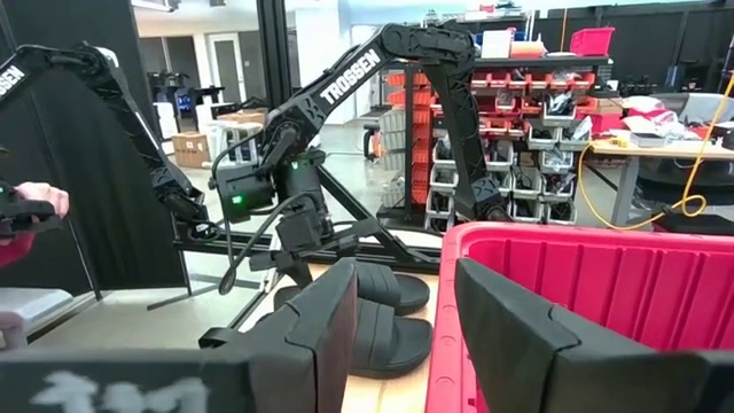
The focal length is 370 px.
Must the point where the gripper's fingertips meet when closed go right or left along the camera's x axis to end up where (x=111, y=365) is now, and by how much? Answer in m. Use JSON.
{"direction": "left", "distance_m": 0.035}

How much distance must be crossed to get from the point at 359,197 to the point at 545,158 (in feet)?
5.635

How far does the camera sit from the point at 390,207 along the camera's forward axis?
2.885 m

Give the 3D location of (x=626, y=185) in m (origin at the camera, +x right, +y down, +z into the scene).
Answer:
(1.561, -0.141, 2.234)

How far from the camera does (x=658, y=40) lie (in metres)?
3.548

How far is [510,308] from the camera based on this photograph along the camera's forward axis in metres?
0.073

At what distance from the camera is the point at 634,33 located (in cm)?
354.1

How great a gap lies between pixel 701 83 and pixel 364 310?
4.695m

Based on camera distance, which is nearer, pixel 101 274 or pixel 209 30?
pixel 101 274

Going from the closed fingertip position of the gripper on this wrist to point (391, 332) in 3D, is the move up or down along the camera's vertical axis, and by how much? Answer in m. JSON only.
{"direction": "down", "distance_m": 0.140}

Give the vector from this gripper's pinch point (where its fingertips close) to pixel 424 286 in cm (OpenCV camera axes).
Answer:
(8.0, 10.6, 48.8)

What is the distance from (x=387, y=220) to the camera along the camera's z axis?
2.728 meters

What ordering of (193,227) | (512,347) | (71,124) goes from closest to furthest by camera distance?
(512,347) < (193,227) < (71,124)

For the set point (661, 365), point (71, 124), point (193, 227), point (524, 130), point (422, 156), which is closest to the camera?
point (661, 365)

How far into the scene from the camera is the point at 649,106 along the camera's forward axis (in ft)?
7.338

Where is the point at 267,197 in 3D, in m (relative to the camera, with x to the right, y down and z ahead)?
(-0.133, -0.014, 0.494)

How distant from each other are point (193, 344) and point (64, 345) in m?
0.598

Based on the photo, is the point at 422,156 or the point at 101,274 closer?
the point at 101,274

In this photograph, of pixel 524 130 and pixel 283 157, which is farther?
pixel 524 130

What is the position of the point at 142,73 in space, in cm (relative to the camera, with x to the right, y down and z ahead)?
(-101.9, -60.7, 166.6)

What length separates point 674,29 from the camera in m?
3.518

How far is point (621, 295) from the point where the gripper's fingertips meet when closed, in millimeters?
337

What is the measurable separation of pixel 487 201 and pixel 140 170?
179.7cm

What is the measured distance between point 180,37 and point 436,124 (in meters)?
4.107

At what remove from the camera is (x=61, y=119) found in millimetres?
1722

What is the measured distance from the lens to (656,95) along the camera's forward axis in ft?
8.127

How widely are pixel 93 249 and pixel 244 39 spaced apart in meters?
3.821
